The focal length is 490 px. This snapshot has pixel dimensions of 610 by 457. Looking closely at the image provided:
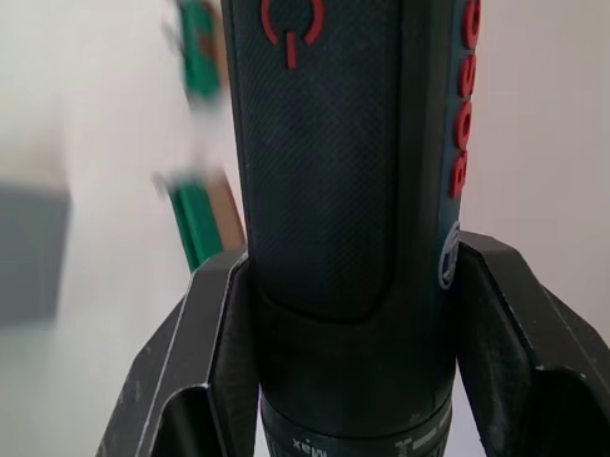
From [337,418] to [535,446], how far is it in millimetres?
31

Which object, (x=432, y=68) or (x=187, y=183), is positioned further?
(x=187, y=183)

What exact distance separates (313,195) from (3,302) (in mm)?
230

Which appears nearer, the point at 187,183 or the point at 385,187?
the point at 385,187

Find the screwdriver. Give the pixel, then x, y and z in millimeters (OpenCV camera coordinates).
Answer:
(347,155), at (6, -9, 64)

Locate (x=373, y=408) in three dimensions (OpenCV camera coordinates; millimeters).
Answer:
(11, 29, 79)

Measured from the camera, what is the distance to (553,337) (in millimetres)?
62

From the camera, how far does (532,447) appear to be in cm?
6.3

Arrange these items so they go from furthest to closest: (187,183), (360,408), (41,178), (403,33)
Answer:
(41,178), (187,183), (360,408), (403,33)

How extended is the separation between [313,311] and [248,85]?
0.034m

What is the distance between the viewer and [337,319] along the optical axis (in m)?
0.073

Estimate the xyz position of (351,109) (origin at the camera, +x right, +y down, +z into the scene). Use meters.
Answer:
(0.006, -0.015, 0.062)

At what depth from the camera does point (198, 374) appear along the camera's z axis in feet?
0.200

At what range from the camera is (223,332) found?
67mm

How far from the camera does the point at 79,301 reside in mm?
243

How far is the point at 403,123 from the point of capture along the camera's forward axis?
6.2 cm

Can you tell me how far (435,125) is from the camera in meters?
0.063
